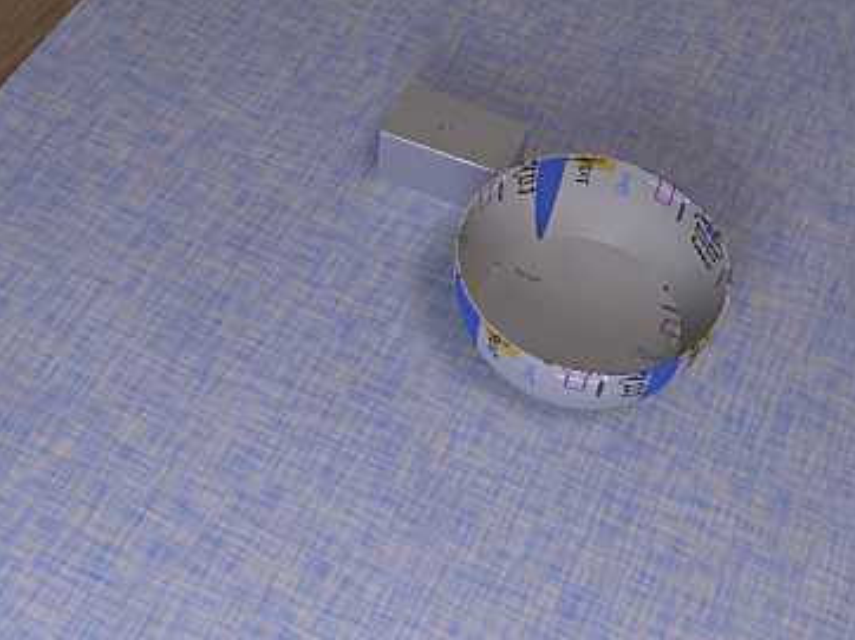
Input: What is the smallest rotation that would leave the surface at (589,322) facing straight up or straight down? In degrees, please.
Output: 0
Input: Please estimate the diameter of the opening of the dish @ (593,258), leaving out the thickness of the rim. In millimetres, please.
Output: 127
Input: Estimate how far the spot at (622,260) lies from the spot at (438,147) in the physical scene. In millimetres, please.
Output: 110
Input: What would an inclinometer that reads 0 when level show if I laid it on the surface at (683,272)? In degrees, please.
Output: 67
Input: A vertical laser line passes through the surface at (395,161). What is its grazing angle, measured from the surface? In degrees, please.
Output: 0
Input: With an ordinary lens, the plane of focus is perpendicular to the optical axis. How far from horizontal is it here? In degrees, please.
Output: 35
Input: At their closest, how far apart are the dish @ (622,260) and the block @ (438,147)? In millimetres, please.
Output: 10
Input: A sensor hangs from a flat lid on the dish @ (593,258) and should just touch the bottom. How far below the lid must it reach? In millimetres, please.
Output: 48
